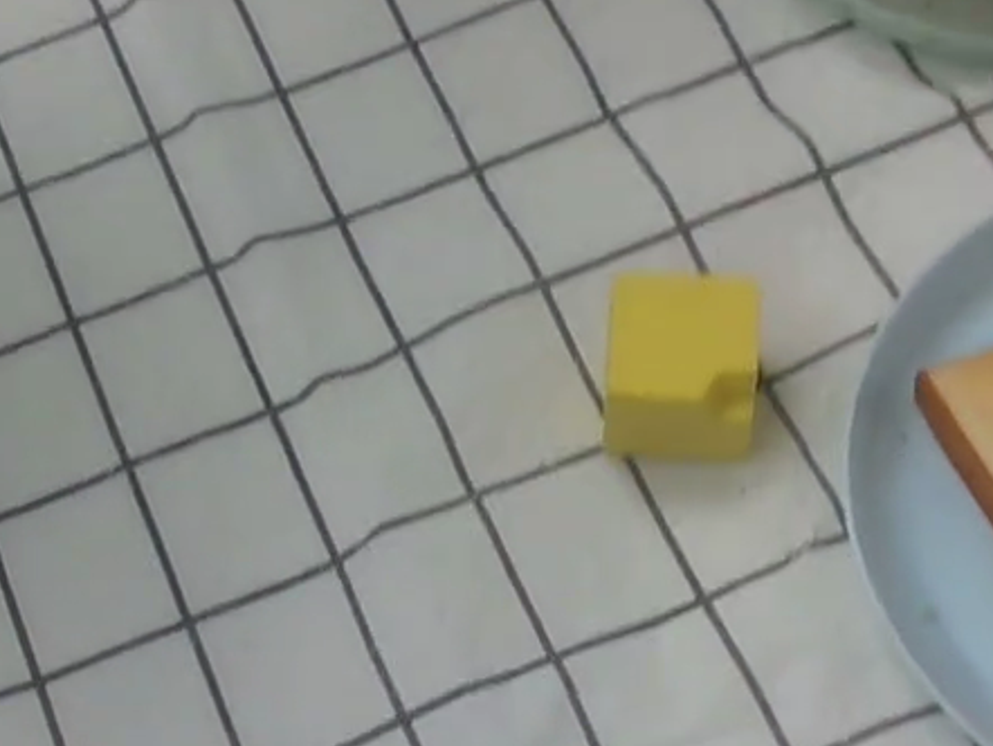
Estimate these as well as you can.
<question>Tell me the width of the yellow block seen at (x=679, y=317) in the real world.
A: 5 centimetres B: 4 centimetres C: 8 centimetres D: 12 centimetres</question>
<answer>B</answer>
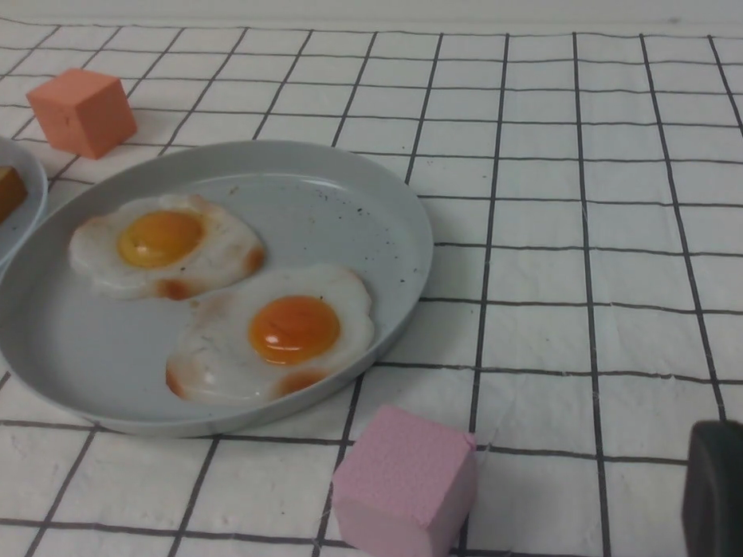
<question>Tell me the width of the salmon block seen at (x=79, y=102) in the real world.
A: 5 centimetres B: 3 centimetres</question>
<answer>A</answer>
